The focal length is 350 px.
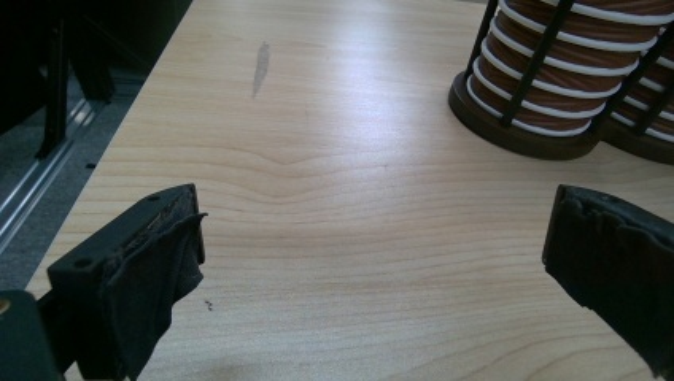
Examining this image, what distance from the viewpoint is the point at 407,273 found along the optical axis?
14.9 centimetres

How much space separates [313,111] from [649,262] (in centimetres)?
19.3

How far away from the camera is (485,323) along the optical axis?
13.7cm

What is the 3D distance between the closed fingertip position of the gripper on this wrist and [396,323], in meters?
0.05

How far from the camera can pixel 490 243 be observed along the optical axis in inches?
6.57

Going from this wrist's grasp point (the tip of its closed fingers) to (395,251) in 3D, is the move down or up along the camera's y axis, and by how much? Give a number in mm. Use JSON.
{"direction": "down", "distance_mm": 20}

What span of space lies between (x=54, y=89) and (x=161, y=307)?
142.0 centimetres

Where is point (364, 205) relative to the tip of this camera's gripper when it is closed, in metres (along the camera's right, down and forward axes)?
(0.004, 0.000, 0.061)

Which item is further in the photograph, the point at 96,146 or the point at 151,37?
the point at 151,37

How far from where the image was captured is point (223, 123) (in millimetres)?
209

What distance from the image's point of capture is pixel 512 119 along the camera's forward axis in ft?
0.71

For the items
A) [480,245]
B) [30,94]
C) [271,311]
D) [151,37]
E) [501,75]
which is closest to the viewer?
[271,311]

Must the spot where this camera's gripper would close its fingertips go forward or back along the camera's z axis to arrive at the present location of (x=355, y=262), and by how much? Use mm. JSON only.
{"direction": "forward", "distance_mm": 36}

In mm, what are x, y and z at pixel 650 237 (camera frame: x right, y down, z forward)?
(59, 9, 64)

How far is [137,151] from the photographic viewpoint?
7.13 inches

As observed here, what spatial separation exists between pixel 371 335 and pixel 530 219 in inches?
4.37

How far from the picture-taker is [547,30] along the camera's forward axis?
18.0 centimetres

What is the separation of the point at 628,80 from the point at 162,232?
0.868 ft

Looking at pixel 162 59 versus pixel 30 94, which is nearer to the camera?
pixel 162 59

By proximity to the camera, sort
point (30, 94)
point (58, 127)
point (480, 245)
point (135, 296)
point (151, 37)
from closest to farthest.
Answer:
point (135, 296) < point (480, 245) < point (30, 94) < point (58, 127) < point (151, 37)

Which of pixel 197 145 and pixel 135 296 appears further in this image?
pixel 197 145

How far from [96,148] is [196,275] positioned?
1.41 meters

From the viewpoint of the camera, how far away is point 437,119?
24.1 centimetres

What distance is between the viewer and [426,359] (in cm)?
12.4

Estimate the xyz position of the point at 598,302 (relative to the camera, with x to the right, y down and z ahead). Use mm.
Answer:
(58, 25, 76)

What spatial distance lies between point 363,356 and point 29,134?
5.143ft

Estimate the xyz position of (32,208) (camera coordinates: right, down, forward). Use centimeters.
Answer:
(-89.1, 5.3, 100.1)
